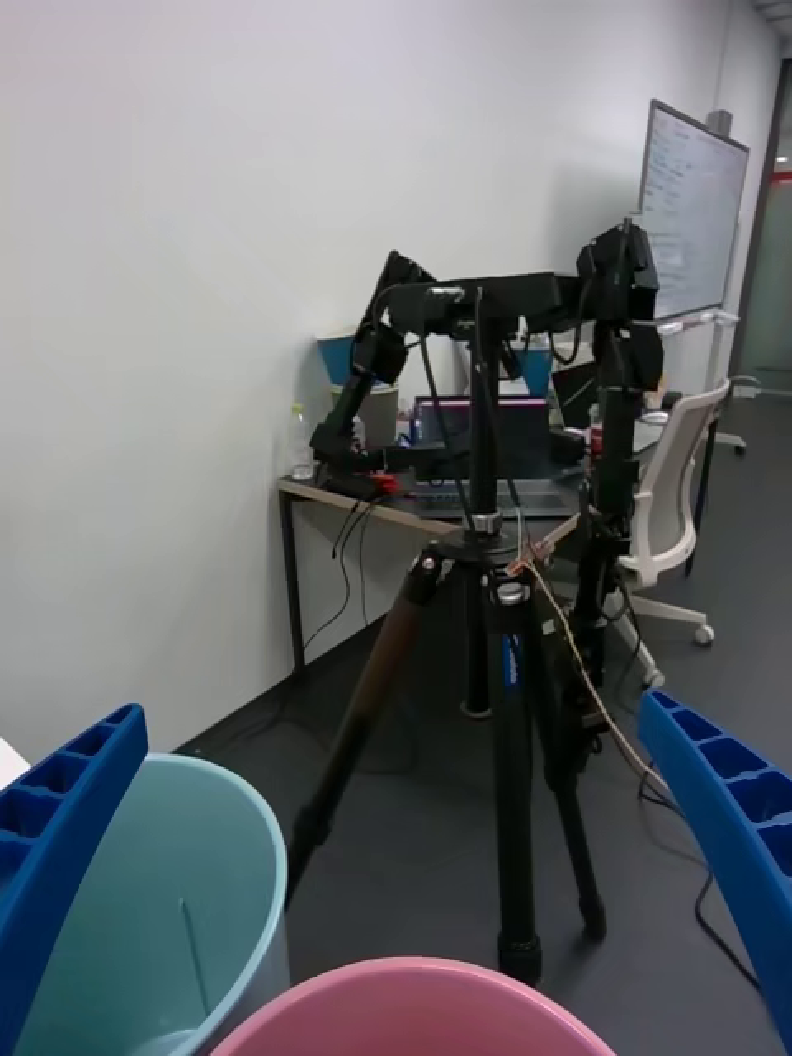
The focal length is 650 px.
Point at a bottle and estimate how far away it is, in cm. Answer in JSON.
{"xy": [297, 459], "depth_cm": 188.2}
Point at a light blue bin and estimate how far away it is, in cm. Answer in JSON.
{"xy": [182, 914], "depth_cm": 37.7}
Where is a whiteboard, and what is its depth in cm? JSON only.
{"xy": [692, 188], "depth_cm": 314.0}
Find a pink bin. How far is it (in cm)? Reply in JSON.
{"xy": [400, 1007], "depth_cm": 23.3}
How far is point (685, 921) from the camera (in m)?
1.327
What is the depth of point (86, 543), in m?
1.442
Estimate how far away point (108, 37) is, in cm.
123.0
